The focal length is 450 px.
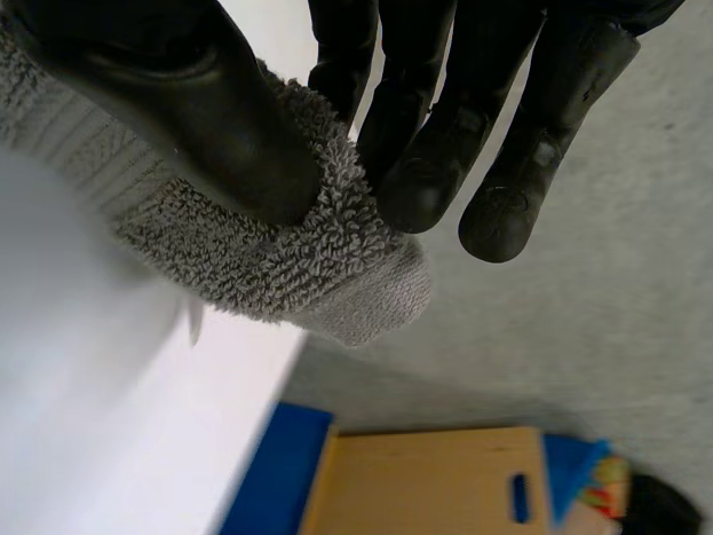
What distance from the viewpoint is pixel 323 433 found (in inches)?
38.31

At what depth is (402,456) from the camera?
3.042 feet

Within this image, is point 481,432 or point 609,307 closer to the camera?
point 609,307

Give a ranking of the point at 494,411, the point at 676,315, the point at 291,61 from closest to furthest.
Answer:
the point at 291,61 → the point at 676,315 → the point at 494,411

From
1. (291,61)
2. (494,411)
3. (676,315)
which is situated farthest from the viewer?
(494,411)

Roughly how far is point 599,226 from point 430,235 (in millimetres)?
242

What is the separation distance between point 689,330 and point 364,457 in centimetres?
63.7

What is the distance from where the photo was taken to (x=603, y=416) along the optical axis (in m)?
0.839

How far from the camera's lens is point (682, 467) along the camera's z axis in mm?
864

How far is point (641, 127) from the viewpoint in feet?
1.853

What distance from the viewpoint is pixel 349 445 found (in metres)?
0.983

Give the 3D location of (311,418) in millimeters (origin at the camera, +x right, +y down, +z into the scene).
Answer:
(-99, 336, 1001)

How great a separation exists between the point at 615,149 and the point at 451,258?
0.895 feet

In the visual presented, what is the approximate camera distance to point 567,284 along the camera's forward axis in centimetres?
70.9

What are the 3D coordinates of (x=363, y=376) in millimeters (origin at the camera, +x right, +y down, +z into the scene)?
(14, 223, 928)

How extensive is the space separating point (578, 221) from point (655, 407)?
40.7cm

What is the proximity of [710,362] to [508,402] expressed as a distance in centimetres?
33.2

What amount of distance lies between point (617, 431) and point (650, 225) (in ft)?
1.443

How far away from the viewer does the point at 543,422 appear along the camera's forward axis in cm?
88.4

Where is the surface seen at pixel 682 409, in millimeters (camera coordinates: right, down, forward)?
(572, 249, 788)

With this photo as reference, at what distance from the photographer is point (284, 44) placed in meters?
0.469

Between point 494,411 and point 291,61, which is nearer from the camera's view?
point 291,61

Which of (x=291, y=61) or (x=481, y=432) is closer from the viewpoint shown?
(x=291, y=61)
